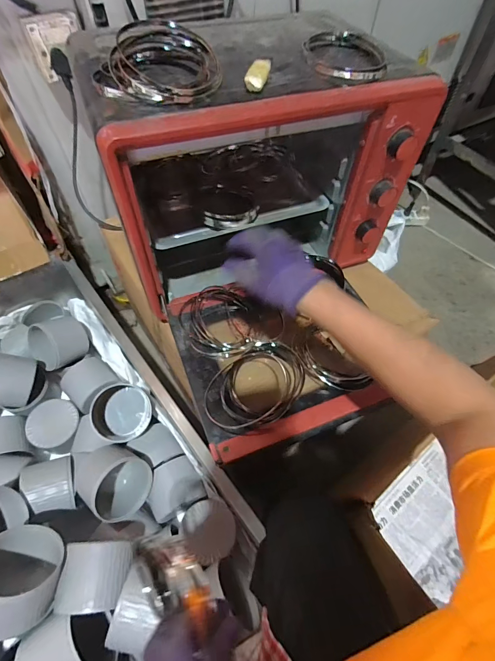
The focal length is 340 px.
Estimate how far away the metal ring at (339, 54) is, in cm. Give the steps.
Endpoints: (306, 58), (384, 56)
Actual span ≈ 10.1 cm
Span in pixels = √((384 - 306)² + (58 - 56)²) = 78 px
Depth = focal length · actual span / span in pixels = 340 · 10.1 / 78 = 44.0 cm
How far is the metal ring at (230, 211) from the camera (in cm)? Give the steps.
Endpoints: (202, 208), (259, 208)
Actual span ≈ 9.6 cm
Span in pixels = 259 - 202 = 57 px
Depth = focal length · actual span / span in pixels = 340 · 9.6 / 57 = 57.3 cm
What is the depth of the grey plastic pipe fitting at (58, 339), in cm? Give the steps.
Endpoints: (30, 353), (86, 332)
Actual span ≈ 14.0 cm
Span in pixels = √((86 - 30)² + (353 - 332)²) = 60 px
Depth = focal length · actual span / span in pixels = 340 · 14.0 / 60 = 79.3 cm
